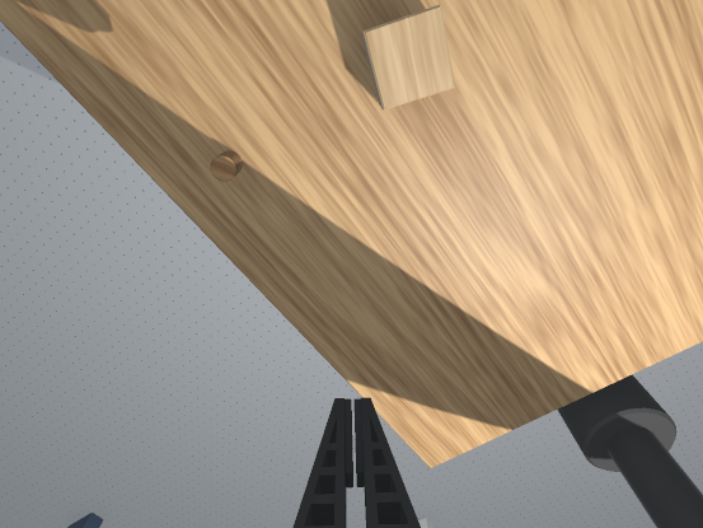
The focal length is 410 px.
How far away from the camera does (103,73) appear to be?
0.283 m

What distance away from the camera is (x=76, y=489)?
1.858 m

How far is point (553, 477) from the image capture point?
180.9 centimetres

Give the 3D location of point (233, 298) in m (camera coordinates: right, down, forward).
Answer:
(-0.409, 0.118, 1.404)

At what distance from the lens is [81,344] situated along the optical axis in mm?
1493

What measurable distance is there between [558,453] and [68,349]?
1.987m

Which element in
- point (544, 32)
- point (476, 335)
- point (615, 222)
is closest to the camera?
point (544, 32)

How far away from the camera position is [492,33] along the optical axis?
0.273 metres

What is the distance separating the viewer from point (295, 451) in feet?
5.712

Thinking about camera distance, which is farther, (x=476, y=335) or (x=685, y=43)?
(x=476, y=335)

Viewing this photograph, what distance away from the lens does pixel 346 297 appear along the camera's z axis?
366mm

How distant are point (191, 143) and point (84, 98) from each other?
79 mm

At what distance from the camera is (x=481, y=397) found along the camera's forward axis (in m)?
0.419

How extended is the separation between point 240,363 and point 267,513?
88.4 cm

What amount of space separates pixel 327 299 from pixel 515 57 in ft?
0.777

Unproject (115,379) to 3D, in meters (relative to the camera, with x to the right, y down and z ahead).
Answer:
(-0.911, 0.444, 1.569)
